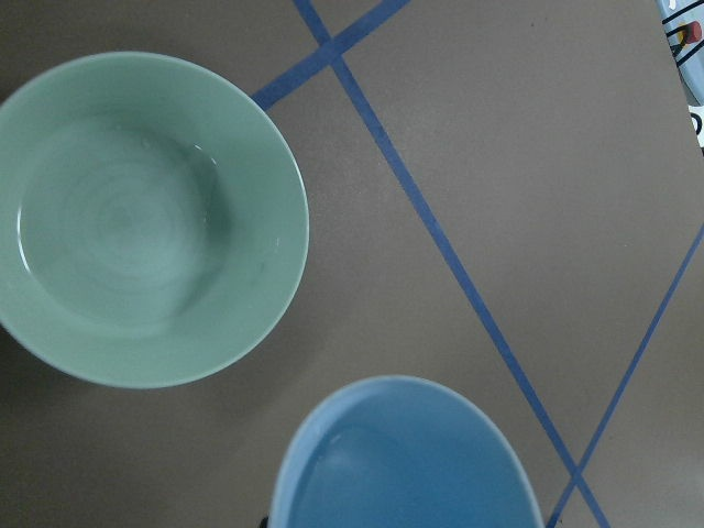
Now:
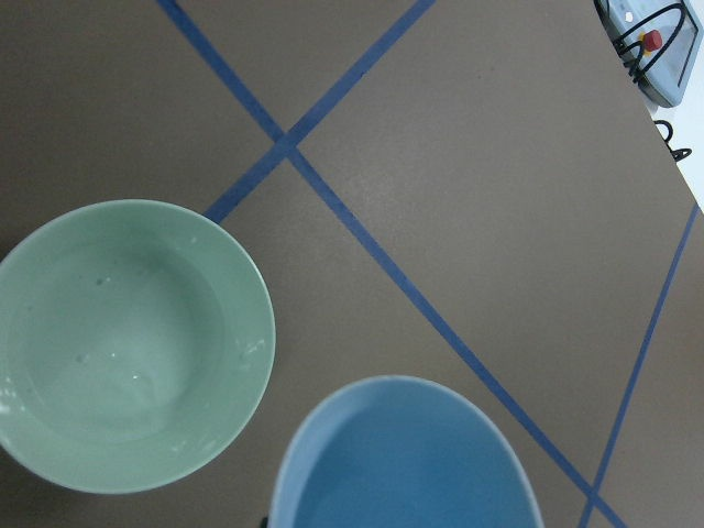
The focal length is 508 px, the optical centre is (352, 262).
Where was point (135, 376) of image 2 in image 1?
[142, 271]
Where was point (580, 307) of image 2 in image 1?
[594, 285]
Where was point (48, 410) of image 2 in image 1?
[42, 290]
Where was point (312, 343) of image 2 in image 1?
[332, 271]
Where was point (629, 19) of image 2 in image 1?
[672, 5]
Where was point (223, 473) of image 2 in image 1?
[223, 393]
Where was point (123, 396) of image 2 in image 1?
[127, 290]
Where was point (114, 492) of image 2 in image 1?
[114, 385]
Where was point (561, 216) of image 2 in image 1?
[591, 188]
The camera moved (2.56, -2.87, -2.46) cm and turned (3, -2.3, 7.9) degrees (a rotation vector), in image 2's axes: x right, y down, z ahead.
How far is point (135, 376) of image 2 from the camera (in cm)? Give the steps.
Match in image 1: (142, 271)
Lens distortion: small
Without the rotation = (142, 271) rotated by (-3, 2.3, -7.9) degrees = (170, 324)
Disparity in y = 324 - 376 = -52 px
Pixels from centre = 324 - 262 = 62 px
Depth = (focal length * move down - pixels from centre * move ahead) / disparity = (508 * (-2.87) - 62 * (-2.46)) / (-52) = (-1457.96 - (-152.52)) / (-52) = -1305.44 / (-52) = 25.1 cm
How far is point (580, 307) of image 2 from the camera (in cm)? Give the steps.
Match in image 1: (594, 285)
Lens distortion: small
Without the rotation = (594, 285) rotated by (-3, 2.3, -7.9) degrees = (623, 277)
Disparity in x = 623 - 580 = 43 px
Pixels from centre = 623 - 352 = 271 px
Depth = (focal length * move right - pixels from centre * move ahead) / disparity = (508 * 2.56 - 271 * (-2.46)) / 43 = (1300.48 - (-666.66)) / 43 = 1967.14 / 43 = 45.7 cm
